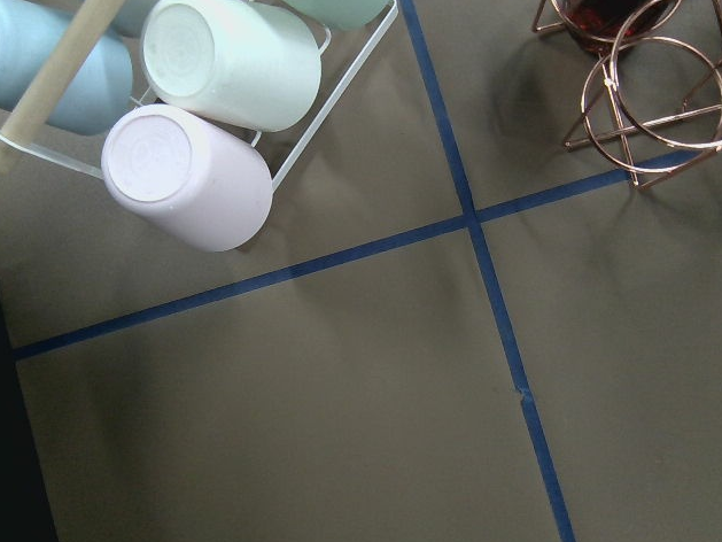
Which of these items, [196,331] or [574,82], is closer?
[574,82]

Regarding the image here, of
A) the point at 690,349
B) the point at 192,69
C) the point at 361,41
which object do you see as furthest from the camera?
the point at 361,41

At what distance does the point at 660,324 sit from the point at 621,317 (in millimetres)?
27

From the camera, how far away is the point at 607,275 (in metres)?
0.387

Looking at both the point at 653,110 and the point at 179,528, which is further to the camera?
the point at 179,528

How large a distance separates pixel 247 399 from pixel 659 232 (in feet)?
1.089

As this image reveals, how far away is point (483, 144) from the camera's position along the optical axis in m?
0.403

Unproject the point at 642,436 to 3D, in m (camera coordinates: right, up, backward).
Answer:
(0.201, -0.118, -0.379)

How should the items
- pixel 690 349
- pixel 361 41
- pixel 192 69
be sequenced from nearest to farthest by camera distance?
pixel 192 69 < pixel 690 349 < pixel 361 41

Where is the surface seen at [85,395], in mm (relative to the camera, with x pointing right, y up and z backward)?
(-227, -103, -439)

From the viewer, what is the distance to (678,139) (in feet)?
1.261

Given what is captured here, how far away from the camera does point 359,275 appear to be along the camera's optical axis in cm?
41.2

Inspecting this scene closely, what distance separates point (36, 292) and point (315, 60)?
0.312 m

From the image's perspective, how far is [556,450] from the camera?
38.6 cm

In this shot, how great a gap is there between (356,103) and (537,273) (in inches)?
7.47

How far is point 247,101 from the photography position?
0.947 feet

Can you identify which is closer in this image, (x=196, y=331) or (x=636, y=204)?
(x=636, y=204)

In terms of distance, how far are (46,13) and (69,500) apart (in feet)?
1.202

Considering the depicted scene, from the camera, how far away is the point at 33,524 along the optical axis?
0.434 metres

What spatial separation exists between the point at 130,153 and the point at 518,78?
0.283 meters

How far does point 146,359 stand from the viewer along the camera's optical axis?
0.433 m

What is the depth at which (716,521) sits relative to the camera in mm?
370

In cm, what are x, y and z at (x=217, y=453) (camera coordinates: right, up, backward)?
(-11.3, -14.4, -42.1)
